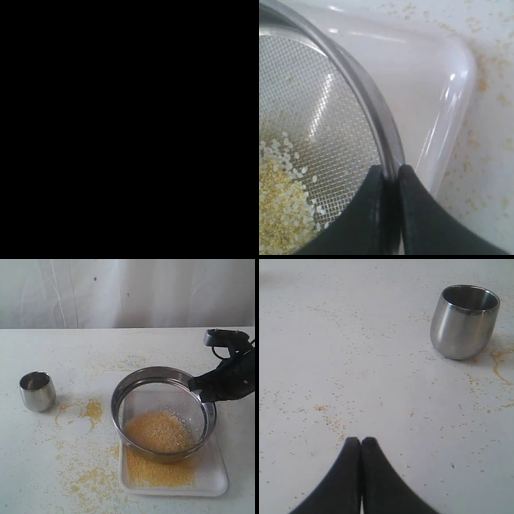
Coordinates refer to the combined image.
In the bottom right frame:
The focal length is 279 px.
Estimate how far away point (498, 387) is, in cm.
32.8
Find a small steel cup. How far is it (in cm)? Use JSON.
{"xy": [464, 322], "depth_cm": 32.5}
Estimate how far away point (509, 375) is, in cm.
34.4
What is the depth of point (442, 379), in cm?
33.8
